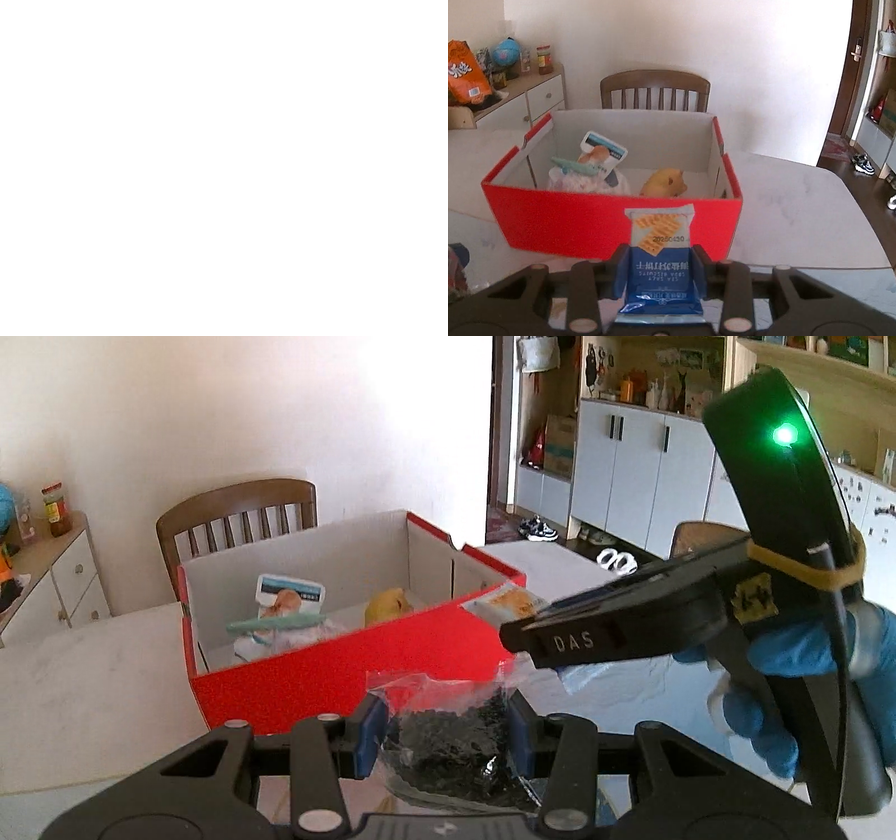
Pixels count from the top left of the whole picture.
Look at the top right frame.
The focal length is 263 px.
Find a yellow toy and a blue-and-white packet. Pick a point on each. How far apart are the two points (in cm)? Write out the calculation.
Yellow toy: pixel (664, 184), depth ≈ 35.6 cm
Blue-and-white packet: pixel (604, 151), depth ≈ 38.4 cm
Offset across the image ≈ 10.2 cm
Depth offset = 38.4 - 35.6 = 2.8 cm
Distance = √(offset across the image² + depth offset²) = √(10.2² + 2.8²) = 10.6 cm
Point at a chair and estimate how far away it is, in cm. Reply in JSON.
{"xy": [656, 89], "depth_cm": 108.3}
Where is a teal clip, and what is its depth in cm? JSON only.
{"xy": [578, 168], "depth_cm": 33.0}
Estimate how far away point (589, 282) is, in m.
0.08
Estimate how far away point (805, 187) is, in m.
0.44
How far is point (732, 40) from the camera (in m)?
0.93
